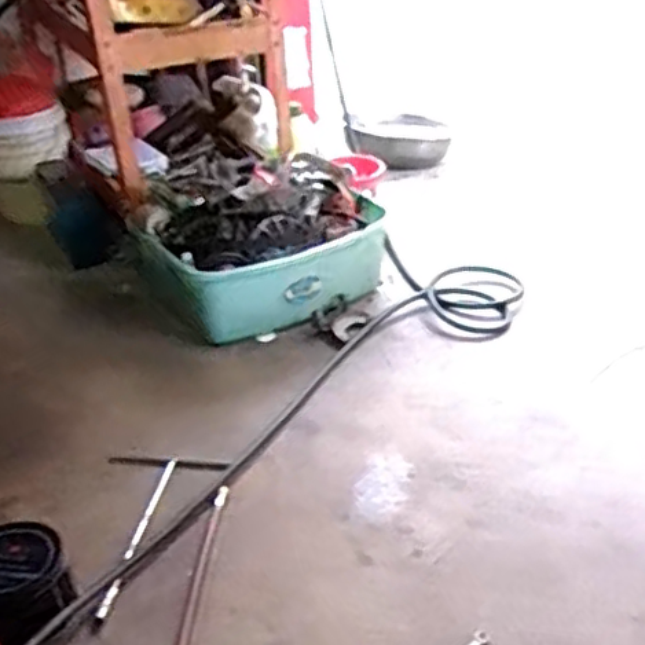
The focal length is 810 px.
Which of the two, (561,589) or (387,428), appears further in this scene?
(387,428)

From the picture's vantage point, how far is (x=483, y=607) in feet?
3.177

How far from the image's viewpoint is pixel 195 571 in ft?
3.423

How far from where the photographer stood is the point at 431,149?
2.380 metres

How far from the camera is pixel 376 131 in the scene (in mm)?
2437

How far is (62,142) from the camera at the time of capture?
2.022 metres

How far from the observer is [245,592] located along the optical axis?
3.327 feet

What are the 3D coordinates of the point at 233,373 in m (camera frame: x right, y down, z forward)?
(-0.159, 0.095, 1.462)

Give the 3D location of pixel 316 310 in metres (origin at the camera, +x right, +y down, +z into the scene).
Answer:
(-0.009, -0.020, 1.611)

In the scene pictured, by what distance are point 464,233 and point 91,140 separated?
103.9cm

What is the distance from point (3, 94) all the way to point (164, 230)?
0.695 metres

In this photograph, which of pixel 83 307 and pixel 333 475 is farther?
pixel 83 307

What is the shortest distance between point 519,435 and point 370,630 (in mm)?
465

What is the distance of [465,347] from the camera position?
1.501 metres

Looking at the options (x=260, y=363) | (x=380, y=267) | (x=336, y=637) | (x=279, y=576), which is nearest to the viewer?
(x=336, y=637)

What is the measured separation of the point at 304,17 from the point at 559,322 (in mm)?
1183

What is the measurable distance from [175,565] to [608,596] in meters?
0.568

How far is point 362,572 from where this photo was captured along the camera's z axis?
1.025 meters

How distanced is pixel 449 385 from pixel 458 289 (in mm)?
338

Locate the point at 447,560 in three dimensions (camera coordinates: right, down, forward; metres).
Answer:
(0.168, 0.319, 1.043)

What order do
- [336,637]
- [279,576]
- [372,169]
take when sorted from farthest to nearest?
[372,169], [279,576], [336,637]

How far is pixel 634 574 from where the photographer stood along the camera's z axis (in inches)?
40.15

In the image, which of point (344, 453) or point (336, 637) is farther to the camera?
point (344, 453)
